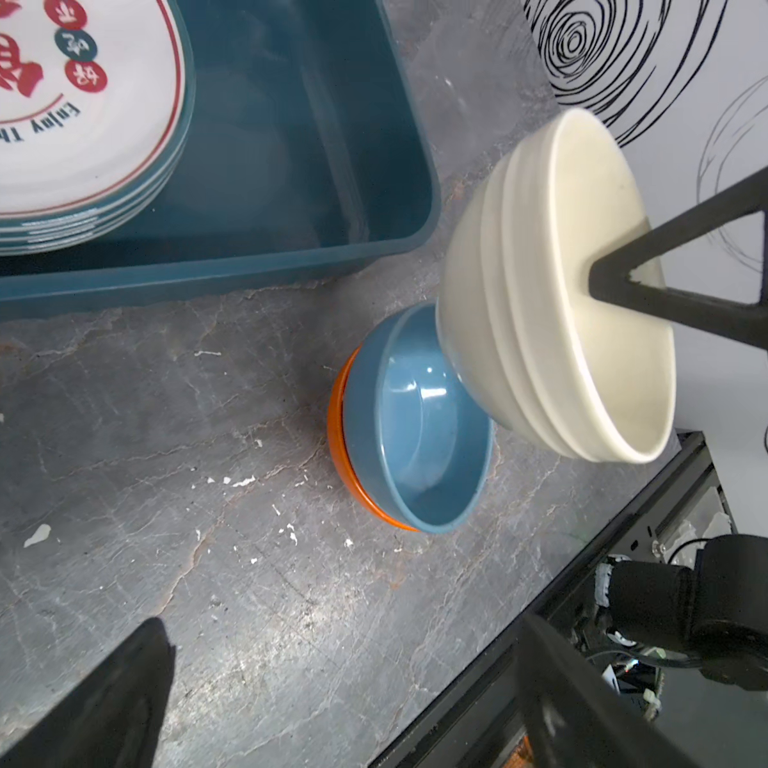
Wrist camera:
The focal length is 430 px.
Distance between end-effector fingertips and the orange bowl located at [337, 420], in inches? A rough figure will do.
Close to 6 inches.
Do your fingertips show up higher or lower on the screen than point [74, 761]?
The fingertips are higher in the 2D image.
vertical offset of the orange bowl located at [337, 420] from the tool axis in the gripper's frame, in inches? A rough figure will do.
Go 1 inch down.
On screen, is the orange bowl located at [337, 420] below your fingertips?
No.
